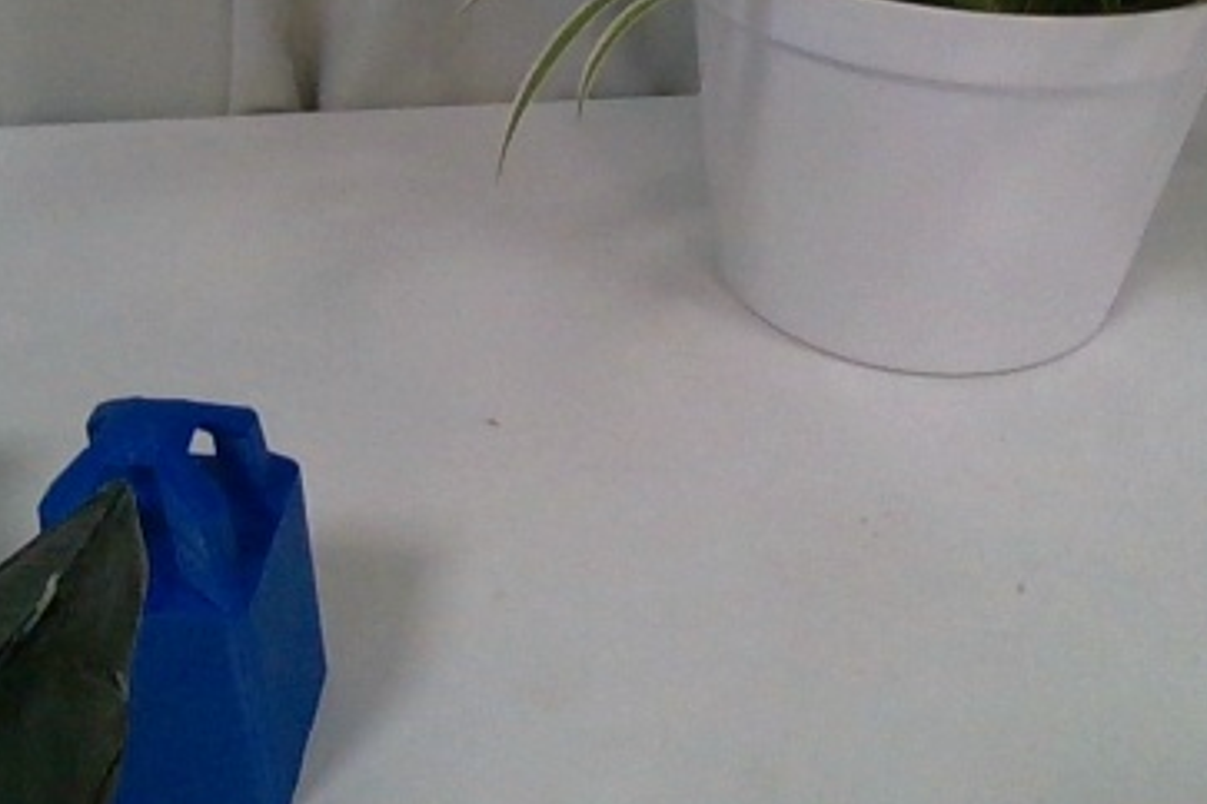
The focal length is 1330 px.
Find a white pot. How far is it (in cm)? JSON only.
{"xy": [959, 154], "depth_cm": 36.9}
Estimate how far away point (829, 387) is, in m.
0.421
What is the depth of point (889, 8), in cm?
34.6
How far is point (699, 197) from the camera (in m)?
0.523
